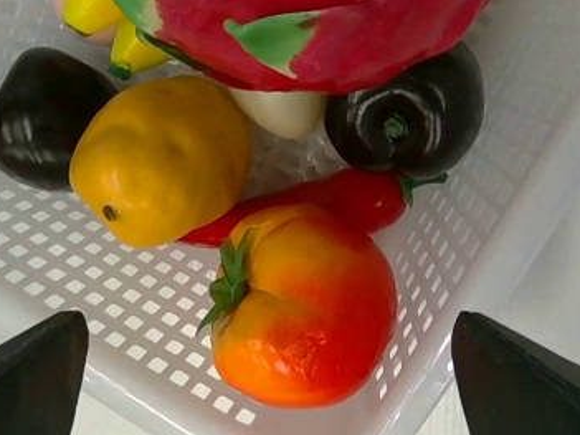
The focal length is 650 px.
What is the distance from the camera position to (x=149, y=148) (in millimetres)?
245

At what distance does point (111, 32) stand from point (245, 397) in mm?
177

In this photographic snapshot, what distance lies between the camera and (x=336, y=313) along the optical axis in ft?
0.718

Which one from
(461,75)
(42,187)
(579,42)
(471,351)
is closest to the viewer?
(471,351)

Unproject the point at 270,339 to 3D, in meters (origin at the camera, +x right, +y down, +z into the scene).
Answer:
(-0.007, 0.042, 0.218)

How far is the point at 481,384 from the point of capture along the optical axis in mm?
131

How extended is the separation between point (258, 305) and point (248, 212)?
8.2 cm

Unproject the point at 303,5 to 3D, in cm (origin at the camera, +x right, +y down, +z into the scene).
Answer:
(0.3, -5.6, 17.3)

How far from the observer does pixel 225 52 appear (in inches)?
7.40

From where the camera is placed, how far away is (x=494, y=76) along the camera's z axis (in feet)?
0.900

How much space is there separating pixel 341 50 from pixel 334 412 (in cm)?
14.0

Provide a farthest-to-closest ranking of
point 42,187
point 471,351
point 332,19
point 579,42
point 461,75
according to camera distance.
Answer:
point 42,187 > point 461,75 > point 579,42 > point 332,19 > point 471,351

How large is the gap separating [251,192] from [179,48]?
0.393 feet

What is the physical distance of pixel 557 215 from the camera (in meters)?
0.206

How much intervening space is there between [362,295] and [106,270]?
0.424 feet

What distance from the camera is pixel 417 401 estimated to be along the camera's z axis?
0.219m

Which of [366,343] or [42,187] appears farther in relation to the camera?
[42,187]

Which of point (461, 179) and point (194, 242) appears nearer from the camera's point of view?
point (461, 179)

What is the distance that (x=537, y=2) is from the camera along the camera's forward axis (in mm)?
268

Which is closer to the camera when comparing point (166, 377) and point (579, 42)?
point (579, 42)

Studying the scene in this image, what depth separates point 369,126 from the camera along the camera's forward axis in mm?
251

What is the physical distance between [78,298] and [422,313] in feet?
0.467

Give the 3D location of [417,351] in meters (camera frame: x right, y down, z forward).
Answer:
(0.044, 0.046, 0.224)
